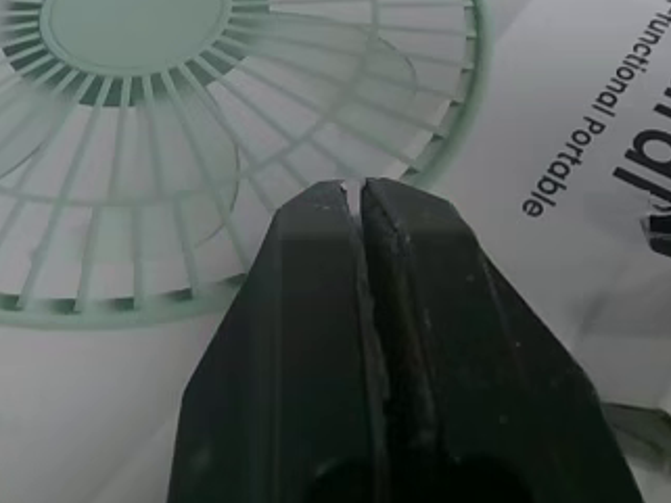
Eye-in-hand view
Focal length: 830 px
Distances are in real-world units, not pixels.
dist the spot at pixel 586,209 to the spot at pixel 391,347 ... 2 in
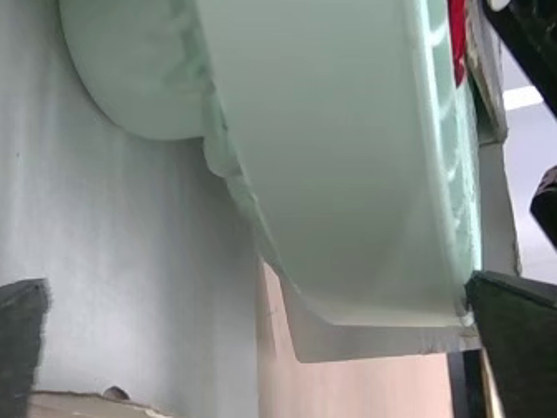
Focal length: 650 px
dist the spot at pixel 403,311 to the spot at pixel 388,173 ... 1 in
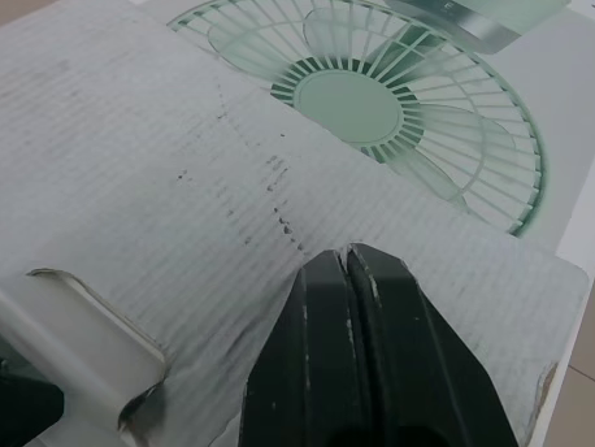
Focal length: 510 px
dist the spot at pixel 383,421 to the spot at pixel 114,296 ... 2 in
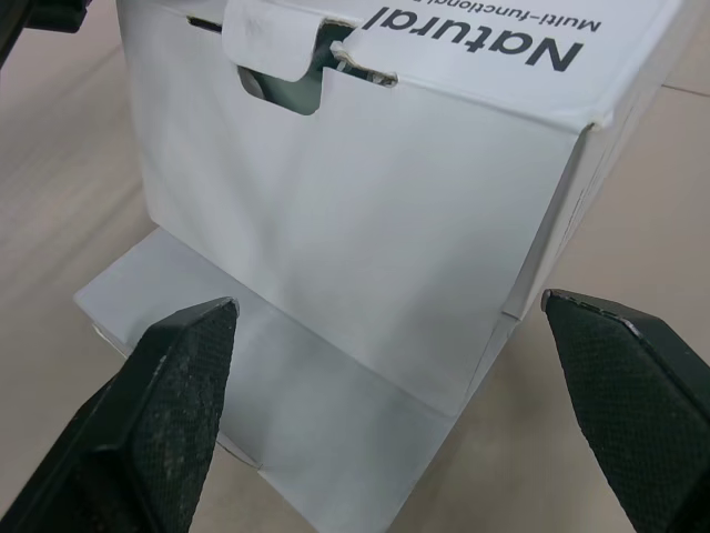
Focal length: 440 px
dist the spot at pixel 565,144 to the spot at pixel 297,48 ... 3 in
